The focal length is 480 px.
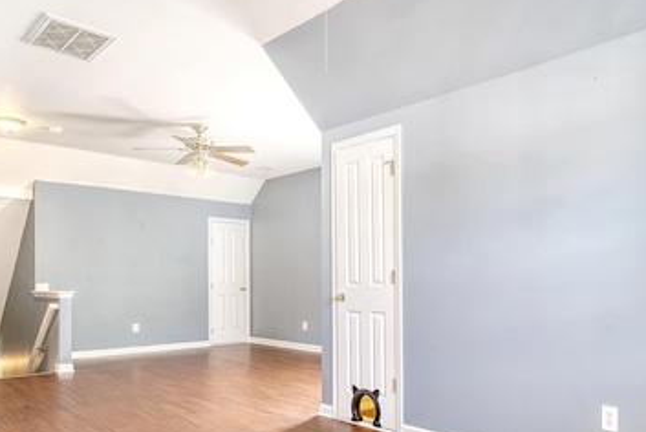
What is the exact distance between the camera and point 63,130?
639cm

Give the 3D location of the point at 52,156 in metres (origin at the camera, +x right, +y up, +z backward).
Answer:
(-3.47, 0.71, -7.24)

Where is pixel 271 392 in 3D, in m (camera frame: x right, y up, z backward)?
(-0.48, -1.79, -4.82)

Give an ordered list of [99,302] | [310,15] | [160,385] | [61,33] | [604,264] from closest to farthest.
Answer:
[604,264]
[310,15]
[61,33]
[160,385]
[99,302]

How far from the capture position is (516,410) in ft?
8.60

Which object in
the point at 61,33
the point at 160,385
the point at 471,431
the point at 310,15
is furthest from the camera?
the point at 160,385

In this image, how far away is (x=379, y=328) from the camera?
11.6 ft

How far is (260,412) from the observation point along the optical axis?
160 inches

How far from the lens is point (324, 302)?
4030mm

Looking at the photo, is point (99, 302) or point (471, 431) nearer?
point (471, 431)

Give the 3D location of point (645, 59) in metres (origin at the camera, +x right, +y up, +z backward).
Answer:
(1.63, 0.79, -2.32)

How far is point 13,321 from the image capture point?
855 cm

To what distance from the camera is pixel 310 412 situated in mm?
4012

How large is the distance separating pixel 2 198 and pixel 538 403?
25.4 feet

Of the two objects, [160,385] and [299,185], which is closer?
[160,385]

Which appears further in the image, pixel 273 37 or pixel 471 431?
pixel 273 37

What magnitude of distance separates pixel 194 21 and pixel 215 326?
6093 millimetres

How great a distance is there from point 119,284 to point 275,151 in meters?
3.28

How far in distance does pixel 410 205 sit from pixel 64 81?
3.42 meters

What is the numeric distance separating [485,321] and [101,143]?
576cm

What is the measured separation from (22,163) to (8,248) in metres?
1.88

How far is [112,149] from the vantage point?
718 cm

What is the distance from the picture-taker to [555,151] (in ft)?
8.70
